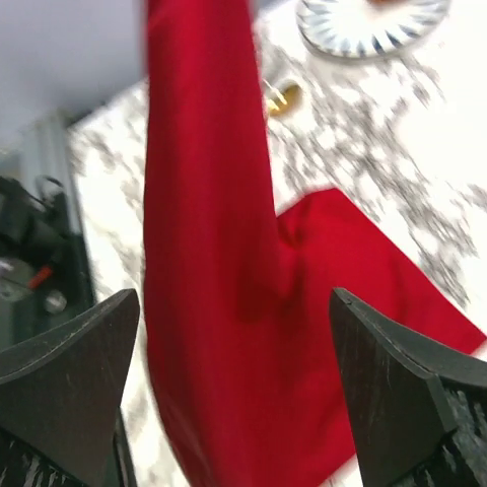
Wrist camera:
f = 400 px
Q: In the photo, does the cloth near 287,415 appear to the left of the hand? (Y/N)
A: N
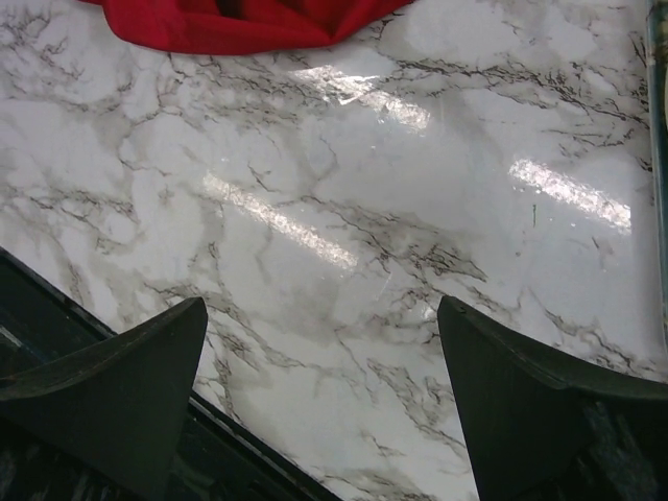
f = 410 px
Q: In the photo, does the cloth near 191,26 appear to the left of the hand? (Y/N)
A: Y
